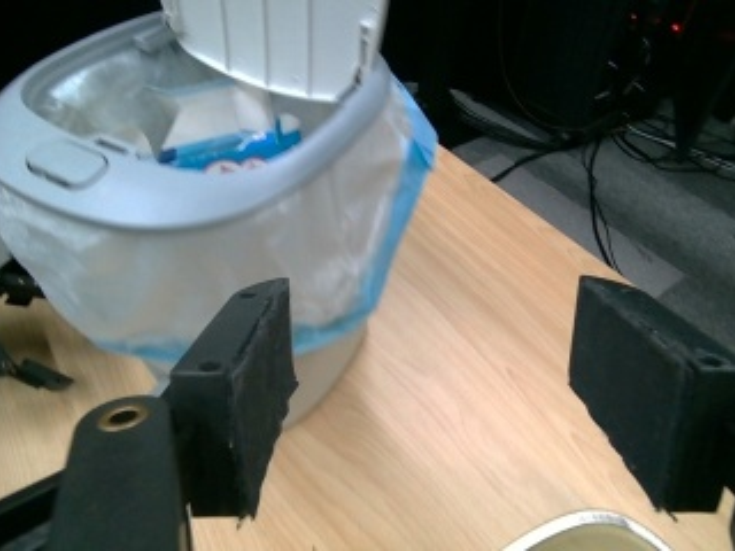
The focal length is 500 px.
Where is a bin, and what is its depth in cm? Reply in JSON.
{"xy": [203, 216], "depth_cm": 21.0}
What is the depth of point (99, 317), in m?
0.261
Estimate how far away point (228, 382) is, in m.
0.067
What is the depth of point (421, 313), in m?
0.486
